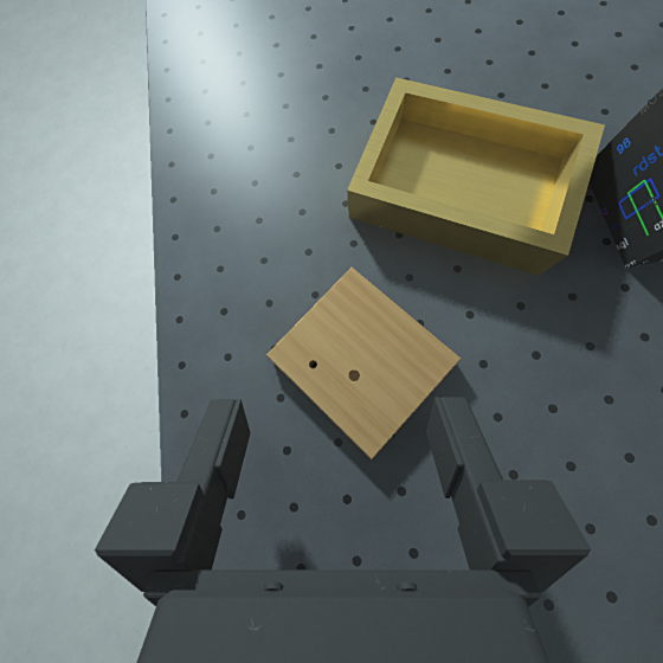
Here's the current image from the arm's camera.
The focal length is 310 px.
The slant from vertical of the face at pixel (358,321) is 90°.
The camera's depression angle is 77°.
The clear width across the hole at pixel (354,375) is 0.6 cm.
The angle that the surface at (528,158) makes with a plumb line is 90°.
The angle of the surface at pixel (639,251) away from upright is 0°.
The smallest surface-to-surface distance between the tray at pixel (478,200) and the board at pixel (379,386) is 3.4 cm.
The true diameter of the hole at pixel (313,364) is 0.4 cm.
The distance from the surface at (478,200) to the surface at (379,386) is 12.0 cm.
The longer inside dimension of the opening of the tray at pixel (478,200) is 9.6 cm.
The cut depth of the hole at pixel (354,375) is 0.3 cm.
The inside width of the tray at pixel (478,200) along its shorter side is 6.0 cm.
